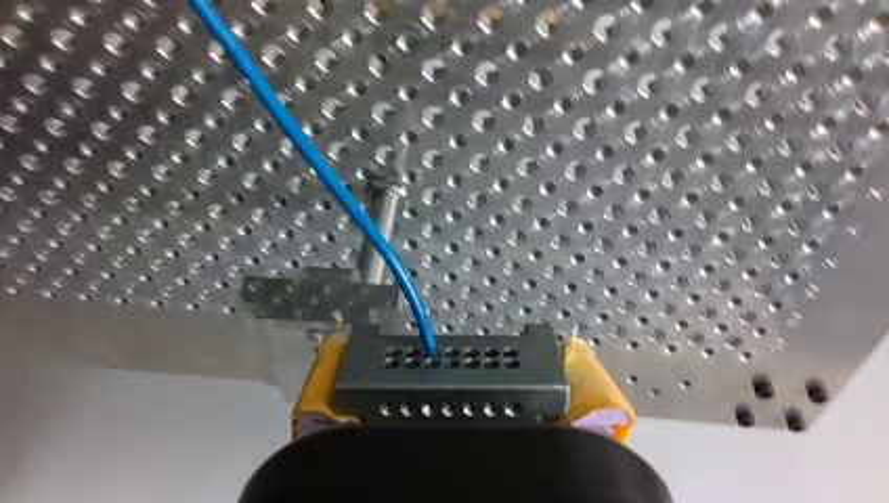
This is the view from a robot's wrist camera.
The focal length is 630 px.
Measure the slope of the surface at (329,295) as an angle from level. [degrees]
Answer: 2
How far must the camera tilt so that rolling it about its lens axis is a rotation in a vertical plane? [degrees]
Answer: 46
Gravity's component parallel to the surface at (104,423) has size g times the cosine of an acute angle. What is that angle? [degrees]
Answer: 90
